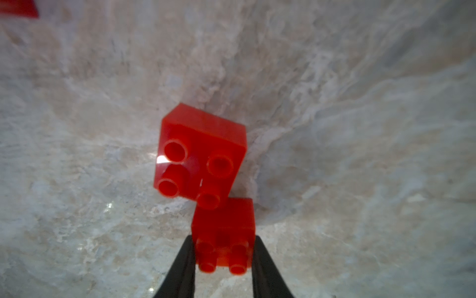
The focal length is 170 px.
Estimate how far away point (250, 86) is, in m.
0.069
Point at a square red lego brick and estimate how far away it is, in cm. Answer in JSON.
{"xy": [217, 236], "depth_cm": 8.1}
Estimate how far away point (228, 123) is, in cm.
7.3
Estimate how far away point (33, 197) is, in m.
0.109
